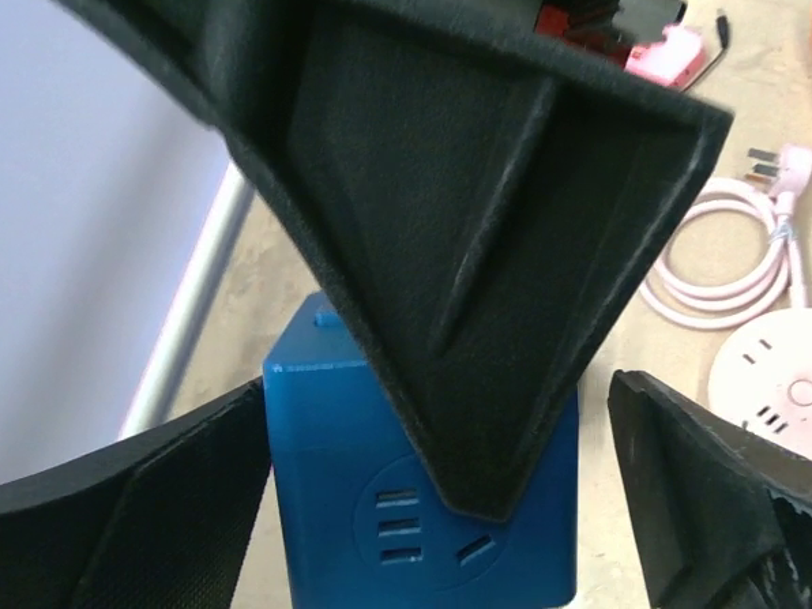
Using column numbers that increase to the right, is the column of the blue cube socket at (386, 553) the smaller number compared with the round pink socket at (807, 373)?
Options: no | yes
yes
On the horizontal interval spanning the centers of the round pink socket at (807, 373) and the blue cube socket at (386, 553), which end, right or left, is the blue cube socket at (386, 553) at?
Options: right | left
left
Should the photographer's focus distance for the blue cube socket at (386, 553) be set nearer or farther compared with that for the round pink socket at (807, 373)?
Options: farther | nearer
nearer
